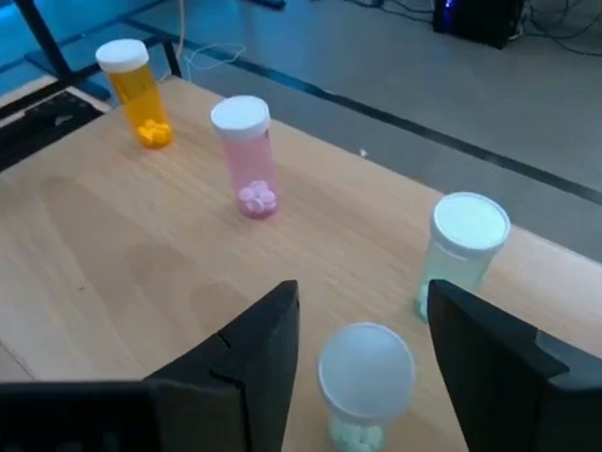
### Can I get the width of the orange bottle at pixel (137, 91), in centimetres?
Best guess: 2.4 centimetres.

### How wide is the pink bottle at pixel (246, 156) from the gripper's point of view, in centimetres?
Maybe 2.3 centimetres.

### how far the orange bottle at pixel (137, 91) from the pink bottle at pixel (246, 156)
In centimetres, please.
Straight line: 9.7 centimetres.

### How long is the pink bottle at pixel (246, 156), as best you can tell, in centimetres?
Somewhere around 6.6 centimetres.

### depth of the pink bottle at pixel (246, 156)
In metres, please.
Close to 0.195 metres.

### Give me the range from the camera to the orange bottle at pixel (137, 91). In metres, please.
Close to 0.238 metres.

